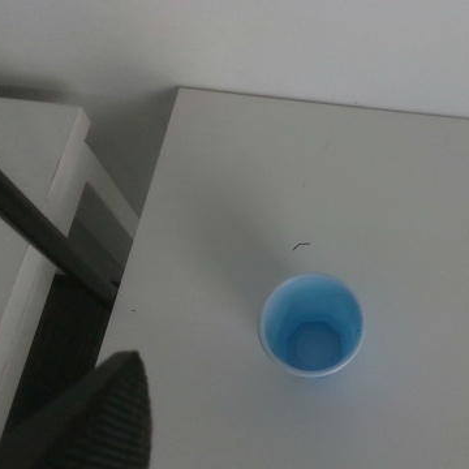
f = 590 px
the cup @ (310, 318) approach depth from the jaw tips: 12.2 inches
